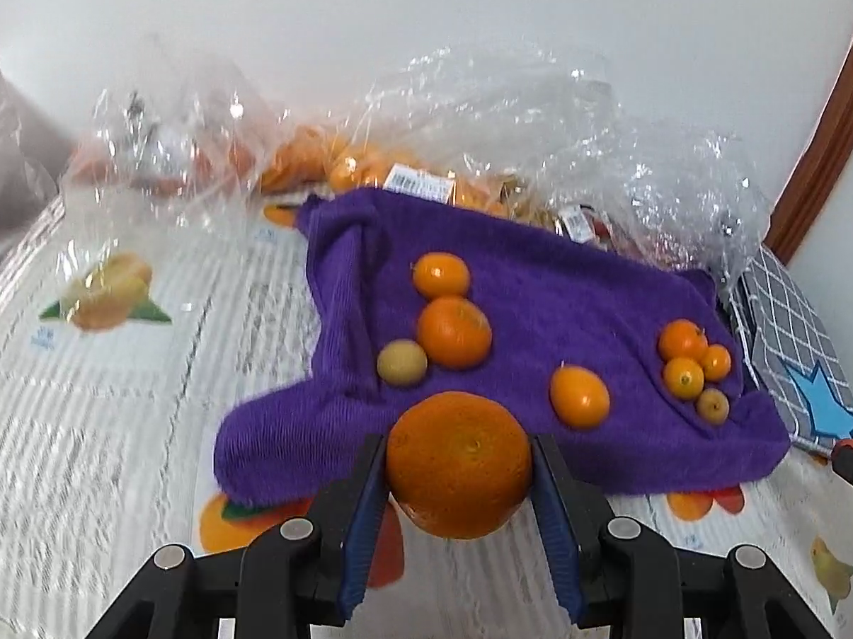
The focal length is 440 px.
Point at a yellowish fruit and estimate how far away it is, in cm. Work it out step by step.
Position in the image: (401, 363)
Edge pixels: (376, 363), (427, 363)
Span in the image = 427 - 376 = 51 px
Actual span: about 2.6 cm
Distance from the camera = focal length * actual span / span in the image = 440 * 2.6 / 51 = 22.4 cm
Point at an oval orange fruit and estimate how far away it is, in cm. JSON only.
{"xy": [577, 392], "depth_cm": 23.1}
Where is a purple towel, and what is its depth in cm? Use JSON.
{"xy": [554, 299], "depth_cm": 34.2}
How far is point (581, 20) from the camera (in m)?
0.38
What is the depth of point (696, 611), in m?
0.06
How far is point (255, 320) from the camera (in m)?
0.23
